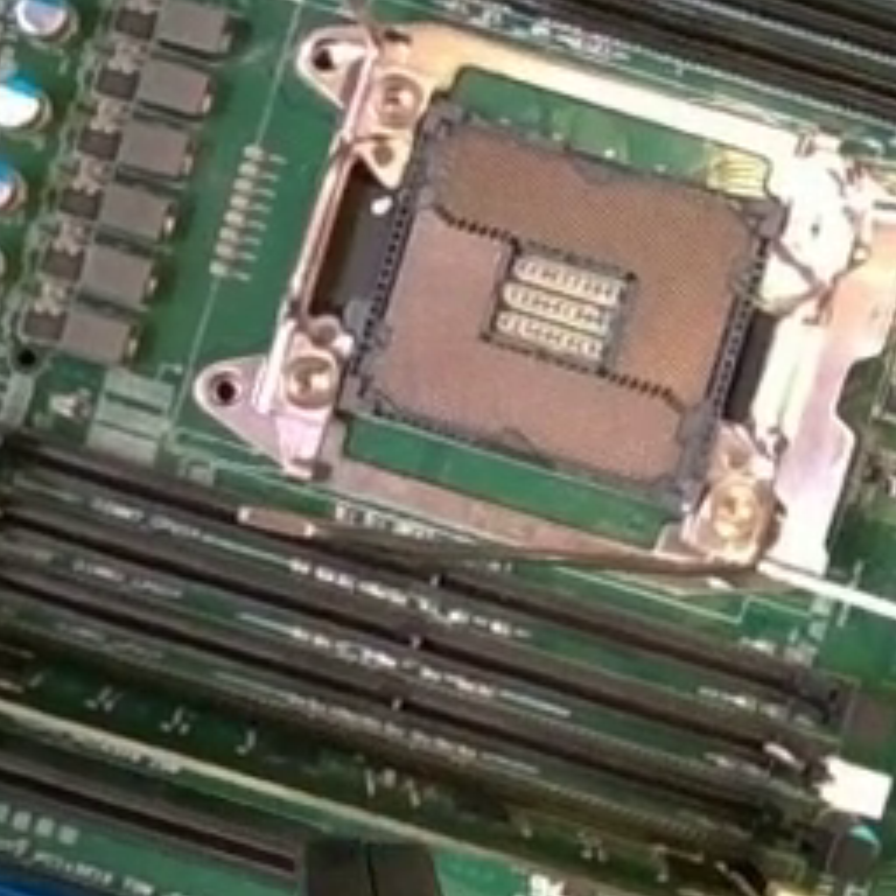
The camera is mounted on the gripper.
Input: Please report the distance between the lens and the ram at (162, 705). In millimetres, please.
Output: Roughly 219 millimetres.
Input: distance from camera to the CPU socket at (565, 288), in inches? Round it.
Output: Roughly 9 inches.
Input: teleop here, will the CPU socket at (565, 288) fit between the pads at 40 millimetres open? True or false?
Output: False.
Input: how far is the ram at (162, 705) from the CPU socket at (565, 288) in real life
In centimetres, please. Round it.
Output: Roughly 9 centimetres.
